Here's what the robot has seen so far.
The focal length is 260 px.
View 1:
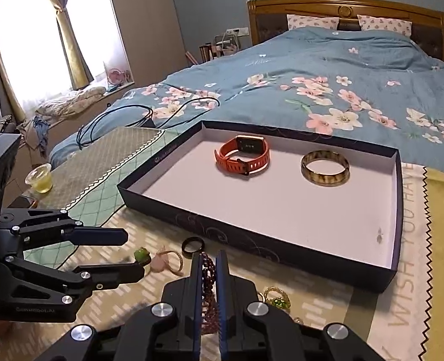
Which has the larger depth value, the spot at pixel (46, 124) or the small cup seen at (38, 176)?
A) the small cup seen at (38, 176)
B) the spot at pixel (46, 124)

B

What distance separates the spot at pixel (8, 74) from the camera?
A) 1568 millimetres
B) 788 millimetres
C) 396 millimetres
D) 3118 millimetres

A

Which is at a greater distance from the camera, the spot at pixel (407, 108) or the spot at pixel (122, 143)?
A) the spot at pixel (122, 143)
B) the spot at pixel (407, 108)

B

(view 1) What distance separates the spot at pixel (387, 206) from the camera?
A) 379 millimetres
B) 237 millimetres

B

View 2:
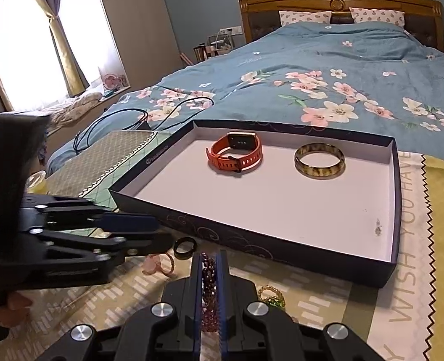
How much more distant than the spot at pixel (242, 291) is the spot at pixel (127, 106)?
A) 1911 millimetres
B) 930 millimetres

B

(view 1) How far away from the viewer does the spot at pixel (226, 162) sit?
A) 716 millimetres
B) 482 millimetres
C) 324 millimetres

C

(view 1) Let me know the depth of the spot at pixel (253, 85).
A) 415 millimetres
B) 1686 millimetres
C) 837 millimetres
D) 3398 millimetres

C

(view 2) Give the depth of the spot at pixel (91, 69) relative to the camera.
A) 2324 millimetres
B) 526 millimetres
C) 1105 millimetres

A

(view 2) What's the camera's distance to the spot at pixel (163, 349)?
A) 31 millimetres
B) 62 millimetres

B

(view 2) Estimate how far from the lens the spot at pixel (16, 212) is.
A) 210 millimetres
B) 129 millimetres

B

